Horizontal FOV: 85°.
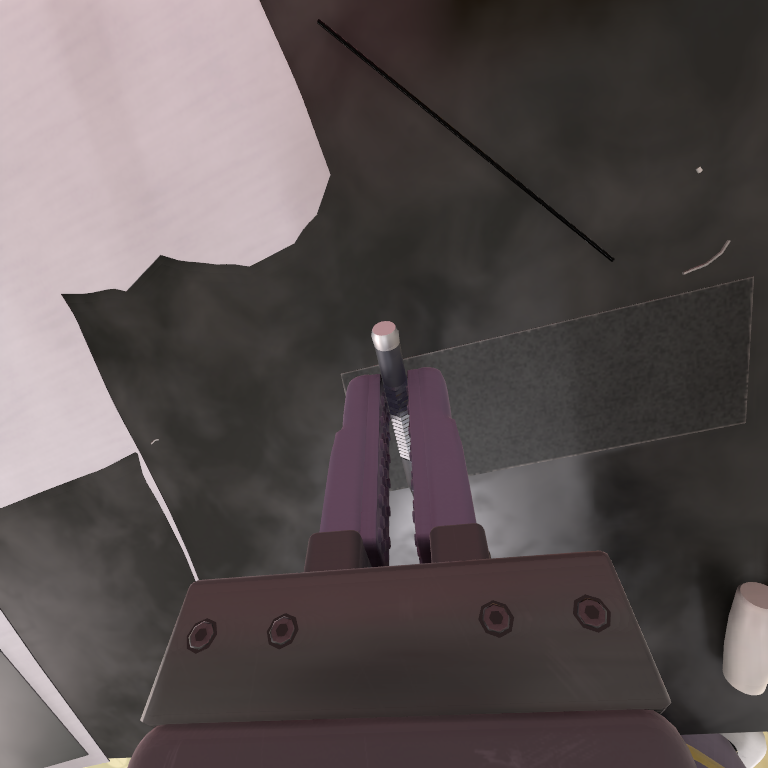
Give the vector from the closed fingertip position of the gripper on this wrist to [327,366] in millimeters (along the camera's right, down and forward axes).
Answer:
(-33, -11, 84)

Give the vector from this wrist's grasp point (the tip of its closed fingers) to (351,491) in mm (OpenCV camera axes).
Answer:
(-12, 21, -38)

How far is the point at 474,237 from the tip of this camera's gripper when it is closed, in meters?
0.101

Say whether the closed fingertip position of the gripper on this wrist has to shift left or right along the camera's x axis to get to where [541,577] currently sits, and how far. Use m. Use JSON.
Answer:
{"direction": "right", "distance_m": 0.019}

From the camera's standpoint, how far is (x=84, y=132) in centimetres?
19.4

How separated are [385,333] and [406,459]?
64 millimetres

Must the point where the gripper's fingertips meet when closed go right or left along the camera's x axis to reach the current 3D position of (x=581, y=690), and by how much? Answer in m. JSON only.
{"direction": "right", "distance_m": 0.020}

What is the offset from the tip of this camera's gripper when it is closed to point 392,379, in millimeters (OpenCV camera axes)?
(-2, -4, -11)

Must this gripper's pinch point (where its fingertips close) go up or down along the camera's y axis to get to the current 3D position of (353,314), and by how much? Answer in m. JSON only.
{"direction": "up", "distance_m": 0.037}

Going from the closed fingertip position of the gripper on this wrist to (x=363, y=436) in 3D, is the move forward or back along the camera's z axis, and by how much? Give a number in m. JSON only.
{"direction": "back", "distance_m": 0.025}

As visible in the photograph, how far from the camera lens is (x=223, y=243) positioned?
0.663 ft

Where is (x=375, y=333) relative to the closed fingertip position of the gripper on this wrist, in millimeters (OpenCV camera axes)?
(-7, -16, -20)

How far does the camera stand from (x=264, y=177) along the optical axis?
0.632 feet

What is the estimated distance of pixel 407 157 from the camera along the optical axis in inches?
7.32

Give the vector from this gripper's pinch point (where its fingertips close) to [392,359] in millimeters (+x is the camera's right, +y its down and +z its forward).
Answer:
(-2, -9, -16)

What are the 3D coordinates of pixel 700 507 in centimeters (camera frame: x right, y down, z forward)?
(16.5, 6.4, 21.7)

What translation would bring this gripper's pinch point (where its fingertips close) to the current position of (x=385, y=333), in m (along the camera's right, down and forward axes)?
(-0.004, -0.016, -0.021)

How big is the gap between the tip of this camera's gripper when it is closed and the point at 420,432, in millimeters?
29
